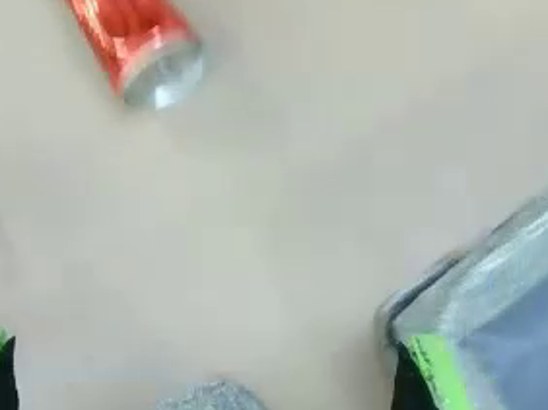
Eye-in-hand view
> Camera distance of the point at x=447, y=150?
Roughly 14.5 inches.
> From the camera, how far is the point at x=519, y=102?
Roughly 14.7 inches.
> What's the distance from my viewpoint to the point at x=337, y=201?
Roughly 14.3 inches.
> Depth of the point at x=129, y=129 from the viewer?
Roughly 14.7 inches.
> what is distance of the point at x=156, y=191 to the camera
Roughly 14.4 inches.
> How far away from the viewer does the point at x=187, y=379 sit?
Roughly 13.6 inches.
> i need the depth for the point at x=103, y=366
Roughly 13.7 inches.
